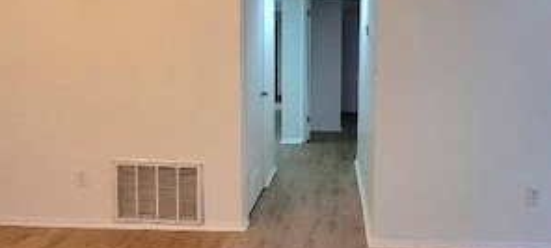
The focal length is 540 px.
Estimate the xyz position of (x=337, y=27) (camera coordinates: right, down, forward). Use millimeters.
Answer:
(995, -1522, 8424)

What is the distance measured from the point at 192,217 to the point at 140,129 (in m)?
0.72

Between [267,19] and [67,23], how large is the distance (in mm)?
1794

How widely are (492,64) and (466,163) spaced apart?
0.65 m

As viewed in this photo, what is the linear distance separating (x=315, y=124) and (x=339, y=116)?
1.31 ft

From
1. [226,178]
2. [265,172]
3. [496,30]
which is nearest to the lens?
[496,30]

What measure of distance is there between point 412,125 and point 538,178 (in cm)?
88

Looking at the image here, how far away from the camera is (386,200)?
3553 millimetres

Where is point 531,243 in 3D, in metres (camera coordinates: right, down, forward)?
(1.68, 0.78, 3.46)

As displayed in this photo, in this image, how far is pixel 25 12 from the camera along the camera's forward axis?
3.83 m

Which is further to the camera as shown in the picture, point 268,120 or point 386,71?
point 268,120

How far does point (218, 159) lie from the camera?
3.89m

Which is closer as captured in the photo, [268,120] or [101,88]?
[101,88]

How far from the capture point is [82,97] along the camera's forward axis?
390 cm

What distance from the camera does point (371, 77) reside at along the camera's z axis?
3.85 metres

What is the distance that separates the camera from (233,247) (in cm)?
362

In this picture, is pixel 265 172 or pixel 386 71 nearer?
pixel 386 71

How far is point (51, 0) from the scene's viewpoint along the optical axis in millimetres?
3801

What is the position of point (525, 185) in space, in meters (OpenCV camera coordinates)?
(1.62, 0.40, 3.42)

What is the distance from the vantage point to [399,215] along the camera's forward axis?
140 inches

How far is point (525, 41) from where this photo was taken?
3279mm

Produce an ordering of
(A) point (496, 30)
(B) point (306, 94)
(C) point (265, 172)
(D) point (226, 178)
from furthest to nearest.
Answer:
1. (B) point (306, 94)
2. (C) point (265, 172)
3. (D) point (226, 178)
4. (A) point (496, 30)

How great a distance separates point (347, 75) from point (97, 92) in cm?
727
